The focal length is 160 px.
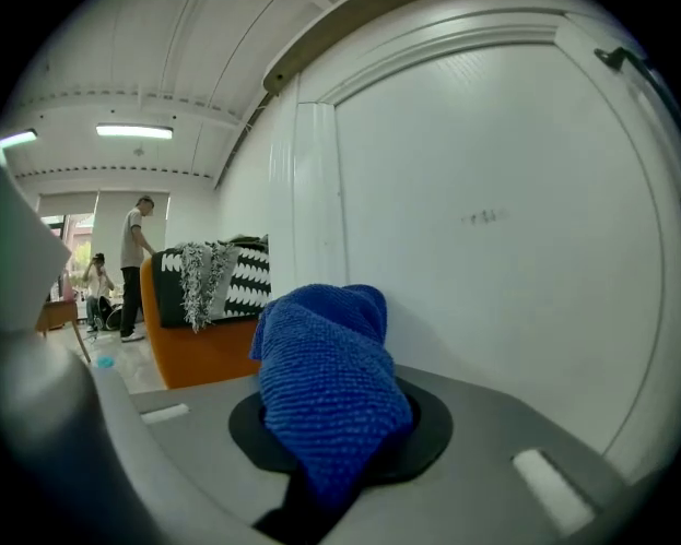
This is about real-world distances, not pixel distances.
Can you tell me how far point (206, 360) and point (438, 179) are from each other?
0.58 metres

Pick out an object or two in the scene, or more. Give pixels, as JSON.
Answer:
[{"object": "bunched blue cloth", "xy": [327, 370]}]

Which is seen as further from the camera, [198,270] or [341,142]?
[198,270]

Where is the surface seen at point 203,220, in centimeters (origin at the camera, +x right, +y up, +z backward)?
(-269.4, 104.1, -265.7)

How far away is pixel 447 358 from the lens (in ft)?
0.22

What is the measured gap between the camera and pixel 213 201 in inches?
110.57

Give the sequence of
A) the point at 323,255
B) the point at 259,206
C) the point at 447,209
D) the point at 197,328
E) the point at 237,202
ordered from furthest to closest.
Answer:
the point at 237,202 > the point at 259,206 > the point at 197,328 > the point at 323,255 > the point at 447,209

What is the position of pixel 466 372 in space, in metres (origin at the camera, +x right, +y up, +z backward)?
(0.061, -0.049, -0.061)

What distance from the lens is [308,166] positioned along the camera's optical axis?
12.4cm

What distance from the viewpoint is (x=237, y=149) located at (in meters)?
2.09

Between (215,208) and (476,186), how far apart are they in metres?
4.04

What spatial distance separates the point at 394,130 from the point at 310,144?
0.252ft

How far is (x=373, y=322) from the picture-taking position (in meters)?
0.08

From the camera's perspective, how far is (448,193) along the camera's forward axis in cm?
6.6

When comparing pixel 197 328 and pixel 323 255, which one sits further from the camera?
pixel 197 328

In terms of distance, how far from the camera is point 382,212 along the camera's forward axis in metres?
0.09

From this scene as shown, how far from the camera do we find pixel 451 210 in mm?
65

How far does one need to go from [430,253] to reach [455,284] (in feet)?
0.06
